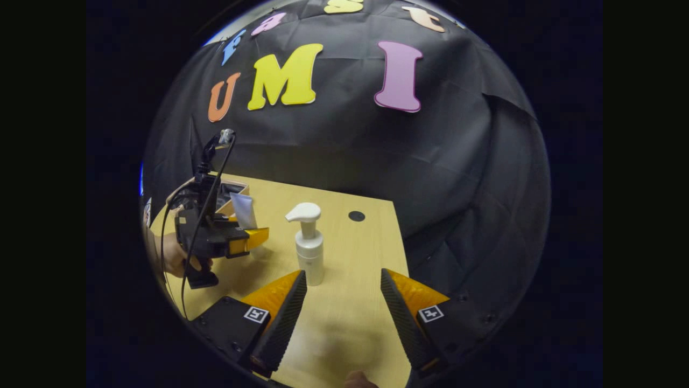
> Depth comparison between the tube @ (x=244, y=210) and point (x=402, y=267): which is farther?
Point (x=402, y=267).
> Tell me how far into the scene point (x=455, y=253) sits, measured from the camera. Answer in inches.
25.6 inches.
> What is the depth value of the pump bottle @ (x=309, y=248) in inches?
9.3 inches.
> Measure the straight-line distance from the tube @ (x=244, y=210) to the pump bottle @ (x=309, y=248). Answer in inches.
5.4 inches.
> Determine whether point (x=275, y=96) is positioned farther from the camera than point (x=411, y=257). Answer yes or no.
No.
